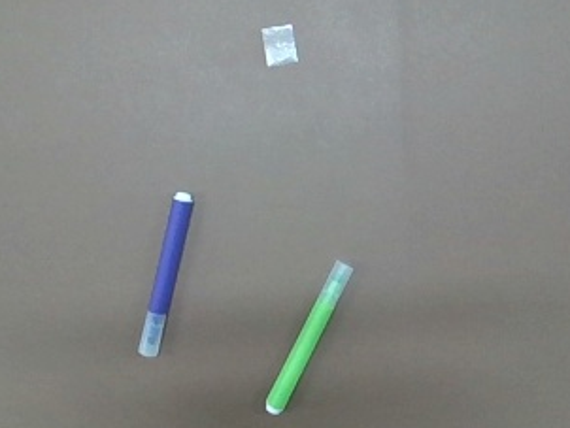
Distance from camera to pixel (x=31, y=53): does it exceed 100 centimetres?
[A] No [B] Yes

A

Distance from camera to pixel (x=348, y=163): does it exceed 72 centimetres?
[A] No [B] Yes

A

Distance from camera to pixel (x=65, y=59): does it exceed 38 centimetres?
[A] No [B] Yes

B

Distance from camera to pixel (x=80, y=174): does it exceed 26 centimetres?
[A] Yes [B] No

A

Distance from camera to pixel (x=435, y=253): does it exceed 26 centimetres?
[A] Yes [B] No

A

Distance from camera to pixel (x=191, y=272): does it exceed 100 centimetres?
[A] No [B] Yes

A

